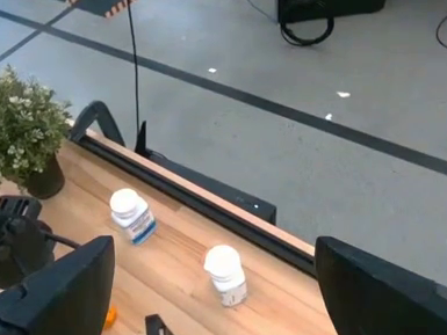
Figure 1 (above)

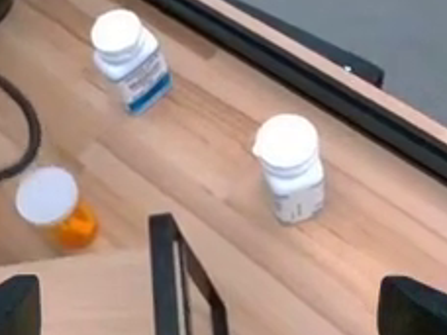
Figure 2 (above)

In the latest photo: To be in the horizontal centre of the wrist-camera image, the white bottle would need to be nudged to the right.
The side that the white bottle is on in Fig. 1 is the left.
